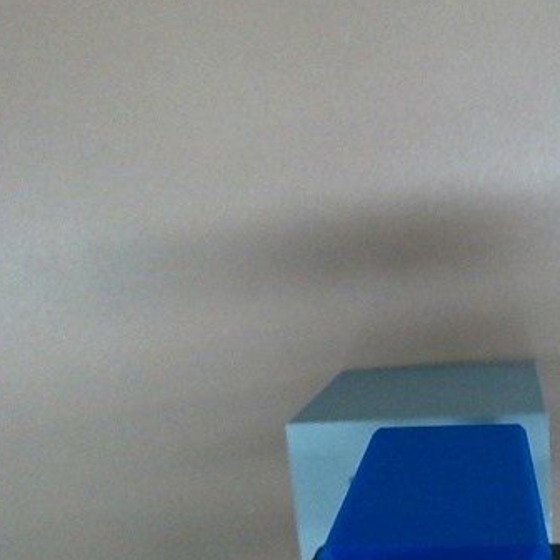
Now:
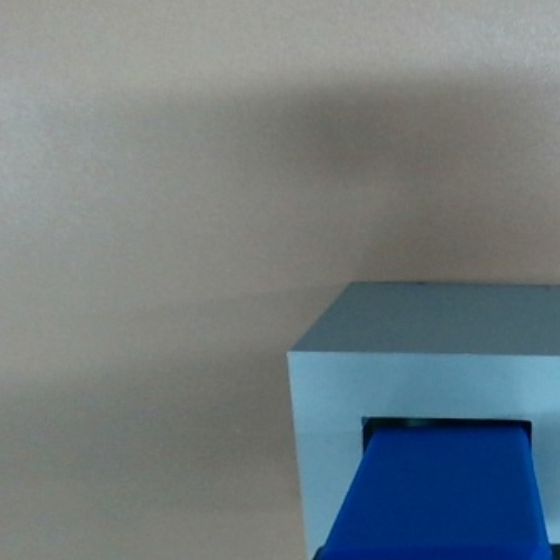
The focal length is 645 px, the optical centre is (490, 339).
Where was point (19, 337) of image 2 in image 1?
[61, 436]
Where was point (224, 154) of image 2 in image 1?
[236, 270]
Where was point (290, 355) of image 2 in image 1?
[288, 428]
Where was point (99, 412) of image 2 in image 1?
[127, 500]
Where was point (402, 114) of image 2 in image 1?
[381, 228]
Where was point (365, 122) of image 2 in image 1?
[351, 237]
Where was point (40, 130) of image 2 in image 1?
[87, 261]
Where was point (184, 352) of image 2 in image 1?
[202, 441]
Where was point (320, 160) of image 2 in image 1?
[316, 270]
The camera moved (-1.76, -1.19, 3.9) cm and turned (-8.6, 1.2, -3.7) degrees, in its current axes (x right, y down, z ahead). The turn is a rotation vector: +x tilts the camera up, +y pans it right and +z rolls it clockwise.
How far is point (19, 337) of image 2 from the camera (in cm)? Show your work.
Same point in image 1: (61, 436)
Lens distortion: too large to triangulate
Estimated depth ≈ 26.7 cm
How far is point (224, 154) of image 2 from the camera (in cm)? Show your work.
Same point in image 1: (236, 270)
Lens distortion: small
With the camera's turn undone = (236, 270) rotated by (8.6, -1.2, 3.7) degrees = (221, 151)
Shift in x = 221 - 224 = -3 px, too small to triangulate
Estimated depth ≈ 24.3 cm
